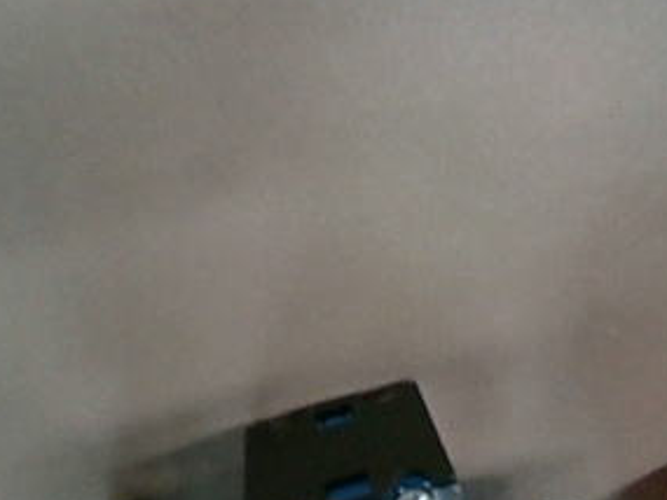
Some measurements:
What distance separates point (293, 181) from the camera? Tell me briefly.
Point (293, 181) is at a depth of 136mm.
What's the depth to point (190, 22)? Tell me briefly.
The camera depth at point (190, 22) is 125mm.
How far off is point (132, 29) from whoever took this picture? Tell me briefly.
The z-distance from the camera to point (132, 29) is 125mm.
What distance is point (553, 281) from the camera at? Tell me briefly.
The z-distance from the camera to point (553, 281) is 149mm.
Does point (76, 57) appear deeper in the image than point (530, 398)?
No
How far is it from point (530, 398) over to point (76, 57)? Answer in a sentence.
The segment joining point (530, 398) and point (76, 57) has a length of 92mm.
What distance is point (492, 304) from the camera at? Answer in a sentence.
Relative to the camera, point (492, 304) sits at a depth of 149mm.
